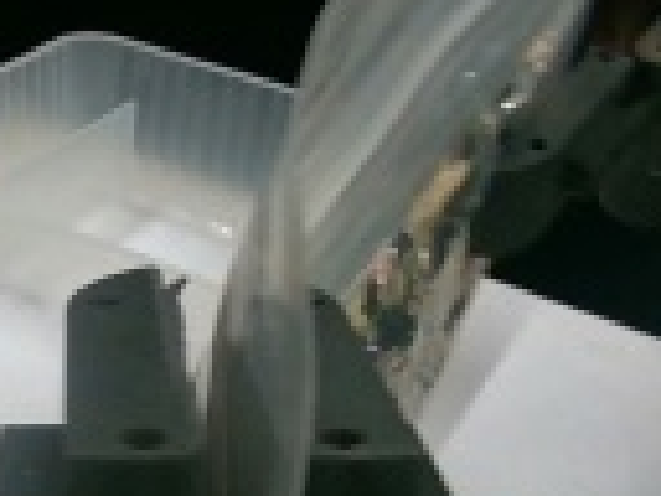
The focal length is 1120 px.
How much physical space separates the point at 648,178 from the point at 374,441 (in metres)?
0.20

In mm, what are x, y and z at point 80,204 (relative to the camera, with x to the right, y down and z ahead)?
(-140, -25, 619)

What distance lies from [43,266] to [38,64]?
11.8cm

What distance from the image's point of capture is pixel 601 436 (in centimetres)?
54.3

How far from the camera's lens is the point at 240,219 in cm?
64.2

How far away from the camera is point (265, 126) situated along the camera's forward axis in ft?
2.03

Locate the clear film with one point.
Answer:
(426,64)

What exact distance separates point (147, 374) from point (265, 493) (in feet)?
0.06

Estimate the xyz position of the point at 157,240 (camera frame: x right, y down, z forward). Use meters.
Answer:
(-0.098, -0.004, 0.629)

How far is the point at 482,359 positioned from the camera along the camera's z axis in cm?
58.4

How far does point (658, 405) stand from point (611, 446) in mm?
51

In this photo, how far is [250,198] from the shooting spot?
0.64 metres

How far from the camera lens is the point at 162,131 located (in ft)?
2.10

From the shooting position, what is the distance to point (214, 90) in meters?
0.62

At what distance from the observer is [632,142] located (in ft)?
0.81
